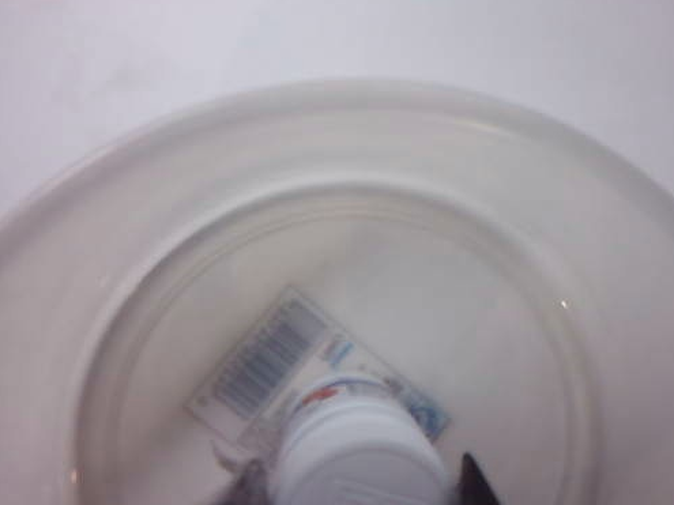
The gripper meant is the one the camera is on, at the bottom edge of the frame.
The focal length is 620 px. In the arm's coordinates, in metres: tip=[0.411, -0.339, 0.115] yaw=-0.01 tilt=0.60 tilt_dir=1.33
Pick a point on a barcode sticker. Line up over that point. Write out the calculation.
Barcode sticker: pixel (294, 345)
Spot straight below the gripper: (359, 469)
Error right in the image: about -0.014 m
Error up in the image: about 0.014 m
Image right, in the arm's axes = (cos(yaw), sin(yaw)) = (cos(-0.01), sin(-0.01)) = (1.000, -0.010)
Image up, in the arm's axes = (-sin(yaw), cos(yaw)) = (0.010, 1.000)
Move = error right * image right + error up * image up = -0.014 * (1.000, -0.010) + 0.014 * (0.010, 1.000) = (-0.014, 0.014) m
Goal = tip + move = (0.411, -0.339) + (-0.014, 0.014) = (0.397, -0.325) m
Distance to move = sqrt((-0.014)^2 + 0.014^2) = 0.01980 m
Lined up to begin with (within 0.02 m)? 0.01980 < 0.02, so yes
